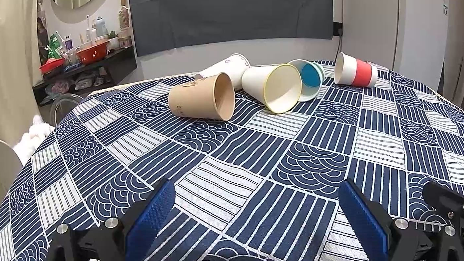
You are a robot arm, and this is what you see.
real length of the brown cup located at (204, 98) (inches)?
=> around 4.1 inches
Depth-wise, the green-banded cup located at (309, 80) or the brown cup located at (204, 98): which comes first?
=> The brown cup.
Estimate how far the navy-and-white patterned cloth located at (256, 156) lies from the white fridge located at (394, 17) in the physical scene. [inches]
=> That's roughly 36.5 inches.
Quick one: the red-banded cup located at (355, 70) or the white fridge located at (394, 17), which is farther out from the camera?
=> That would be the white fridge.
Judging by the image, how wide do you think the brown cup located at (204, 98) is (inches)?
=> It measures about 2.3 inches.
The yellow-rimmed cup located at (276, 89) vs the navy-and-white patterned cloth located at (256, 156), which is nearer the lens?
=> The closer one is the navy-and-white patterned cloth.
